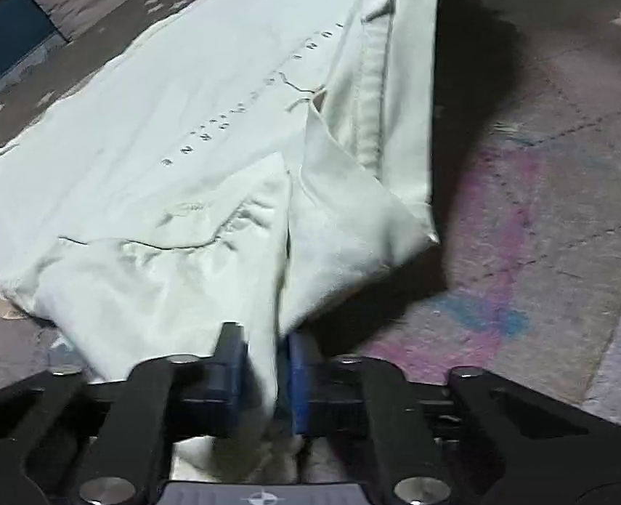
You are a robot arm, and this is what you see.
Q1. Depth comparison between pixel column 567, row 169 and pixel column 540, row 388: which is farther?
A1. Pixel column 567, row 169

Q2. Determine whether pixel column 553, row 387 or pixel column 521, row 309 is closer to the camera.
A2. Pixel column 553, row 387

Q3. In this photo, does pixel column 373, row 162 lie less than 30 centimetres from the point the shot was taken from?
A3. Yep

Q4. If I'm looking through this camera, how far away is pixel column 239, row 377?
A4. 11.6 centimetres

